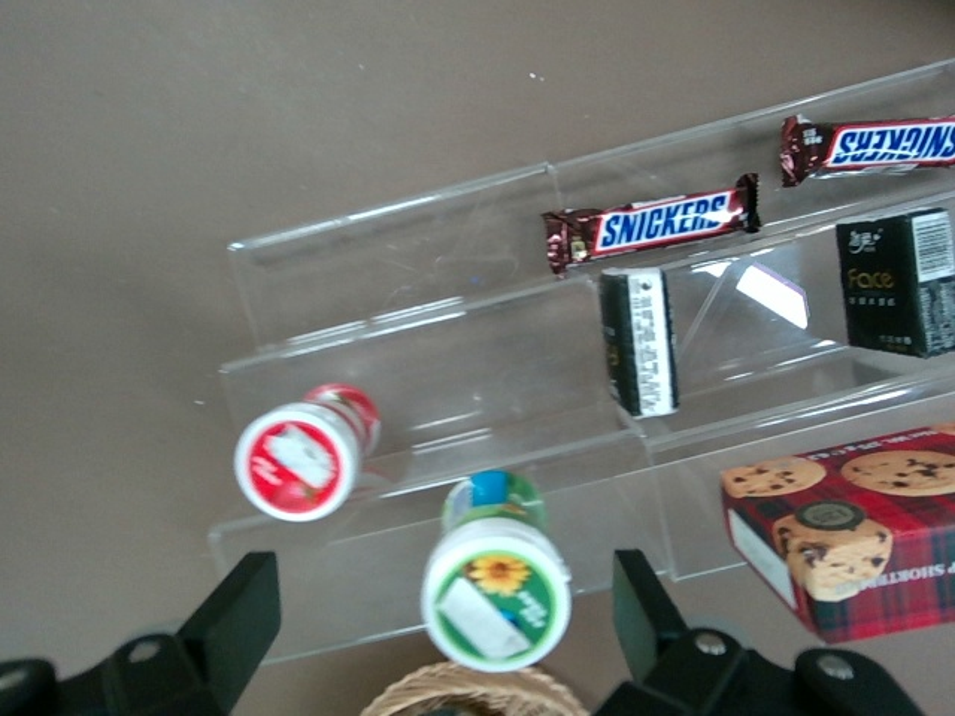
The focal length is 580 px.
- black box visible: Yes
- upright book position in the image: No upright book in this image
